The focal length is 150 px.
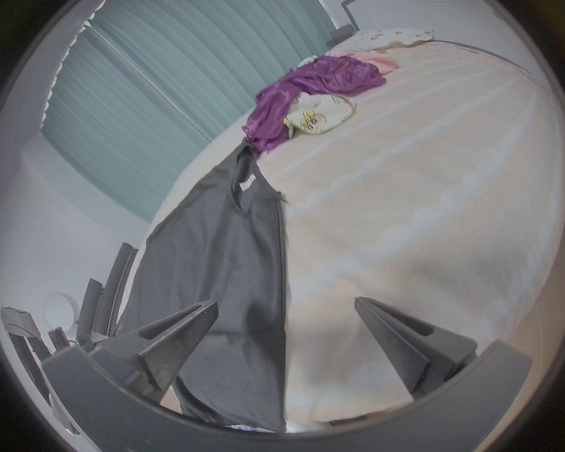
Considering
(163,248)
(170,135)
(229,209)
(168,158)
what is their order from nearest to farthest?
(229,209) → (163,248) → (170,135) → (168,158)

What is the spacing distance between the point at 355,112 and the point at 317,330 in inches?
11.17

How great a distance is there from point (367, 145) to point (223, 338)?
0.237 metres

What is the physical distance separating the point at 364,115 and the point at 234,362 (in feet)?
1.055

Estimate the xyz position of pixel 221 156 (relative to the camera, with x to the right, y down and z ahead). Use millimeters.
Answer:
(-213, -246, 489)

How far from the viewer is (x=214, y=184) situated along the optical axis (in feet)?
1.042

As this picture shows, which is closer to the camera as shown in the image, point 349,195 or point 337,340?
point 337,340

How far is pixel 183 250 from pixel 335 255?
10.18 inches

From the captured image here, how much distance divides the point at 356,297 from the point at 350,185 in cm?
9.5

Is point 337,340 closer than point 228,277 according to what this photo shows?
Yes

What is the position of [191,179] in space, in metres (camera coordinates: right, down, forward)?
(-0.410, -0.212, 0.615)

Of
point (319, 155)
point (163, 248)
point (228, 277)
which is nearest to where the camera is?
point (228, 277)

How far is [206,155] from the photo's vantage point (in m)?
0.781

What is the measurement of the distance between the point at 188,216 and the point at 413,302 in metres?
0.398

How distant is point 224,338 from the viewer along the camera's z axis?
4.14 inches

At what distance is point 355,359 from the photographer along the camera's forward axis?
6.3cm

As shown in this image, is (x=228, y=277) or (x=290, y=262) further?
(x=228, y=277)

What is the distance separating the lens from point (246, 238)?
0.160 meters

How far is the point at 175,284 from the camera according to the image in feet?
0.661

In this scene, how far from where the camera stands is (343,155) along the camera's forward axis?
15.7cm

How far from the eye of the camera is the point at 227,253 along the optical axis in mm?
166

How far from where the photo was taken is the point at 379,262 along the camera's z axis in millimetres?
84

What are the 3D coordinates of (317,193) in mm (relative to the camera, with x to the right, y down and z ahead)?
(35, -33, 148)
